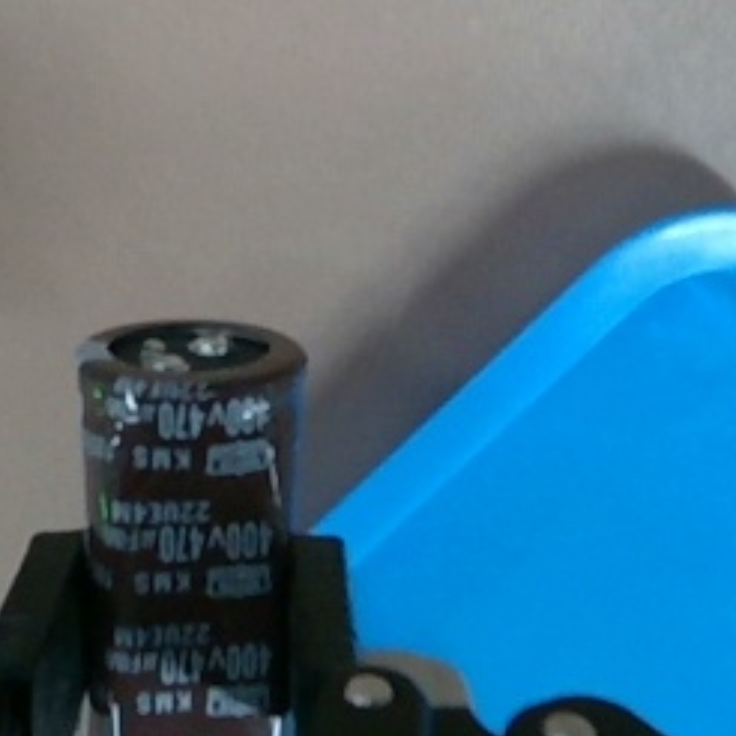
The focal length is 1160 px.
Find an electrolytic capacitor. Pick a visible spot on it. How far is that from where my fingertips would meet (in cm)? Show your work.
Where the fingertips would meet: at (185, 642), depth ≈ 16.4 cm
Electrolytic capacitor: at (184, 566), depth ≈ 14.0 cm
Ahead = object depth - fingertip depth = 14.0 - 16.4 = -2.4 cm
Right of the fingertips ≈ 0.1 cm
Down from the fingertips ≈ -1.8 cm
Total distance = sqrt(ahead^2 + right^2 + down^2) = sqrt((-2.4)^2 + 0.1^2 + (-1.8)^2) = 3.0 cm
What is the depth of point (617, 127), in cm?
26.6
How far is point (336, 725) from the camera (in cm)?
11.2
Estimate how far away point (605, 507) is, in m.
0.290
